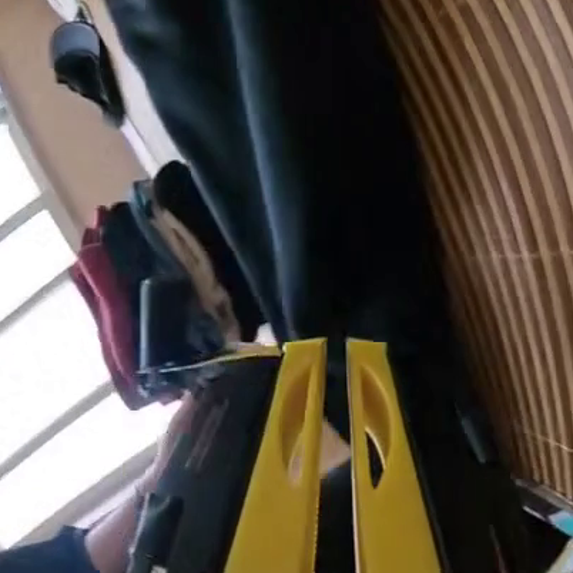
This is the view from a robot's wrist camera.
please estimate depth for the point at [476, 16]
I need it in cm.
Around 9.9 cm.

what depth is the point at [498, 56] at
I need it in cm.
That's 10.1 cm.

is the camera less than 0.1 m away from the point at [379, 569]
Yes

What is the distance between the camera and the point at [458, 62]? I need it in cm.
About 11.6 cm from the camera.

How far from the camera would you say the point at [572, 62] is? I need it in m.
That's 0.081 m.

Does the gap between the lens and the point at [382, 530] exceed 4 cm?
Yes

